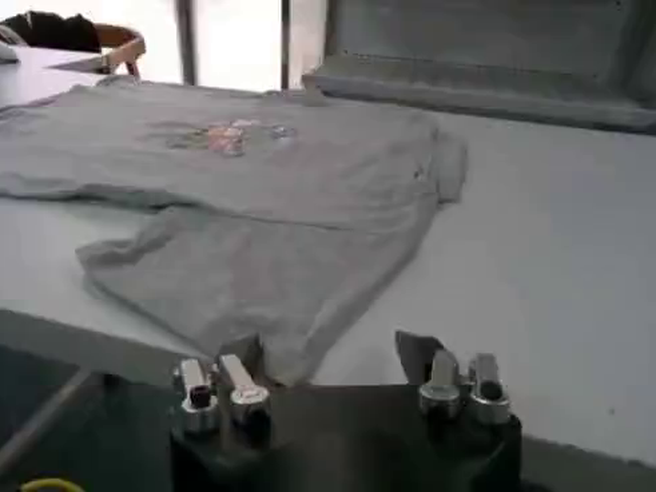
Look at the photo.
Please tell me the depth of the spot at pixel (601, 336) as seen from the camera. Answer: It's 25.5 cm away.
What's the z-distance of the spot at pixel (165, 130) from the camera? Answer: Maybe 53.9 cm.
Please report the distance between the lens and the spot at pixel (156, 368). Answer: That's 23.6 cm.
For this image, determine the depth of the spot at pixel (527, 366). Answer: 23.0 cm from the camera.
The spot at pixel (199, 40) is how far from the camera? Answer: Roughly 189.7 cm.
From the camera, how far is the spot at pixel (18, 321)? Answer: About 24.9 cm.
